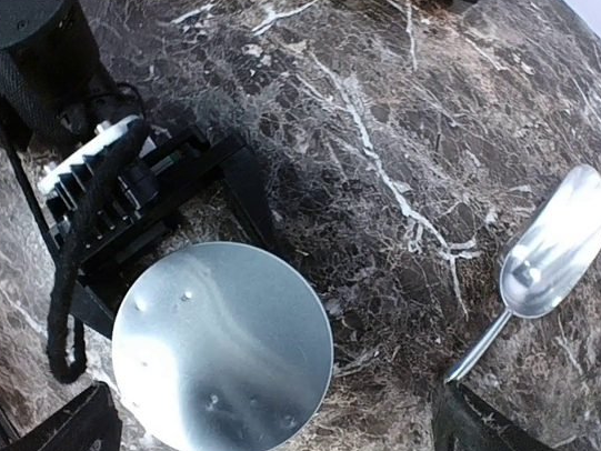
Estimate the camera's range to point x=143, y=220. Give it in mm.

173 millimetres

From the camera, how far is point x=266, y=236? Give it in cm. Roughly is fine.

20 centimetres

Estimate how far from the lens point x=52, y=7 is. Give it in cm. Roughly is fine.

12 centimetres

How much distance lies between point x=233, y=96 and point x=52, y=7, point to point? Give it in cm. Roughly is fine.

16 centimetres

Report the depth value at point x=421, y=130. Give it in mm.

274 millimetres

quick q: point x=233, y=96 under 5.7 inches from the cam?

No

